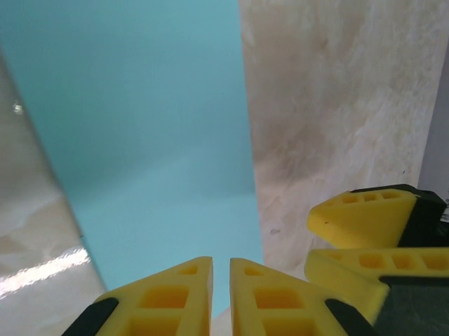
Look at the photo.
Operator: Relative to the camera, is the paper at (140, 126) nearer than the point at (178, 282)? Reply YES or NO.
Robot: NO
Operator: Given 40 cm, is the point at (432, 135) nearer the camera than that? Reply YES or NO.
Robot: NO
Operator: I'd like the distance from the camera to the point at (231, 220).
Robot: approx. 18.8 cm
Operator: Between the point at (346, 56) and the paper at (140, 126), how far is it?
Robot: approx. 20.0 cm
